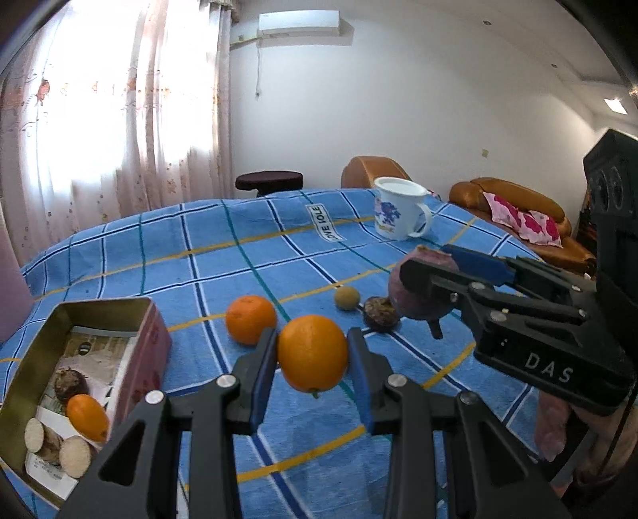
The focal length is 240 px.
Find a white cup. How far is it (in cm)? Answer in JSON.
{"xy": [399, 206], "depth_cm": 37.9}
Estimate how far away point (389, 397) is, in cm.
7.3
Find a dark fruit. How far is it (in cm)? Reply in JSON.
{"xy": [382, 317], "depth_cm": 22.0}
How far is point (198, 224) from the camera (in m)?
0.358
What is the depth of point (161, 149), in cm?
121.6
